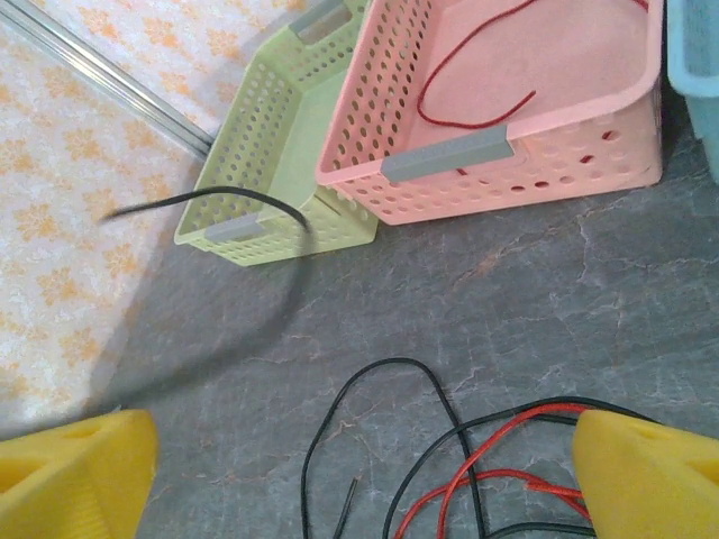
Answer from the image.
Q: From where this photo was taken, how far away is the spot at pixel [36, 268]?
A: 61.4 centimeters
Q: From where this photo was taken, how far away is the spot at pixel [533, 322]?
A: 25.5 centimeters
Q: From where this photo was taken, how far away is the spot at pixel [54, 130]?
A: 64.9 centimeters
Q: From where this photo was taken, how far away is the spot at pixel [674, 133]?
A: 25.1 centimeters
